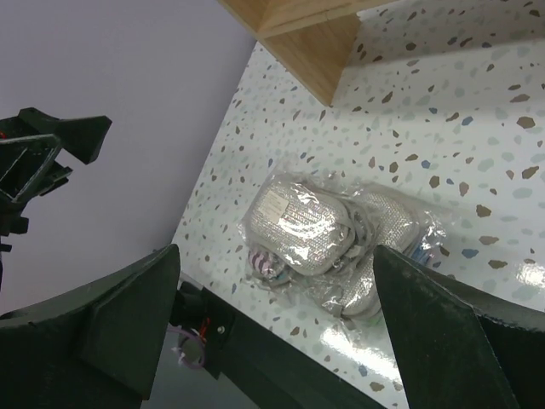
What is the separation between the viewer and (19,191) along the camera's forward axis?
1.108 ft

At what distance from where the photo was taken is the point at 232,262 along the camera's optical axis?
0.698 meters

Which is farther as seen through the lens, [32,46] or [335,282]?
[32,46]

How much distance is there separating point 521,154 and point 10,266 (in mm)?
928

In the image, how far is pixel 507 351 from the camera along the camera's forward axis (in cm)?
6.1

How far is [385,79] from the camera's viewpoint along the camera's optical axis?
0.595 m

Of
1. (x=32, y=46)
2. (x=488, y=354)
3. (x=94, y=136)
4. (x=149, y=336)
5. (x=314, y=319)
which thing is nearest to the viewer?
(x=488, y=354)

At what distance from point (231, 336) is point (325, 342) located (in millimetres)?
203

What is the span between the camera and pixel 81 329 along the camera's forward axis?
0.245 feet

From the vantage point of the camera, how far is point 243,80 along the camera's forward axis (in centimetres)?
91.4

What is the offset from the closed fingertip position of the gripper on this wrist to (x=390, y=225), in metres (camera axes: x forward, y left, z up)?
(0.223, -0.125, 0.001)

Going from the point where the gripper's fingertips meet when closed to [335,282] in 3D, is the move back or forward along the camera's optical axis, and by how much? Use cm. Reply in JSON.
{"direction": "forward", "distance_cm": 24.1}

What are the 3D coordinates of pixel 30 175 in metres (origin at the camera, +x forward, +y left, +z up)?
(0.337, 0.254, 0.035)

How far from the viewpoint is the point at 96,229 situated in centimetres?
79.4

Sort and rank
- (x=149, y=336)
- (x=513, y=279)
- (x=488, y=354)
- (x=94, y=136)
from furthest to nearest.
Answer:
(x=94, y=136)
(x=513, y=279)
(x=149, y=336)
(x=488, y=354)

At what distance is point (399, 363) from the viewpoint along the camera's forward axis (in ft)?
0.383

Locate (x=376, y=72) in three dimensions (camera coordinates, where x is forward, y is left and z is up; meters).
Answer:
(0.613, -0.179, 0.252)

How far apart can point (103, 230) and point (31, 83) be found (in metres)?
0.342

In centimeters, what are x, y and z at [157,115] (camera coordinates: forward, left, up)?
(83.5, 30.6, 23.6)

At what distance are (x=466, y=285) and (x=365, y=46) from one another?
0.667 meters

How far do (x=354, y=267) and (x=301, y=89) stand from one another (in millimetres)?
491

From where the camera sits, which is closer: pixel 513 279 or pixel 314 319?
pixel 513 279

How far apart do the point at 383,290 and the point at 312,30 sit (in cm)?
58.1

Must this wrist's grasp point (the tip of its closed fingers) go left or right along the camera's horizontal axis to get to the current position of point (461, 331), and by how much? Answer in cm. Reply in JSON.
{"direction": "right", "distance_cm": 4.4}

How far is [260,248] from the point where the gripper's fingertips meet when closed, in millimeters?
332

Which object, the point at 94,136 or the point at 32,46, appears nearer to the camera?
the point at 94,136

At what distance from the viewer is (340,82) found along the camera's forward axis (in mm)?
667
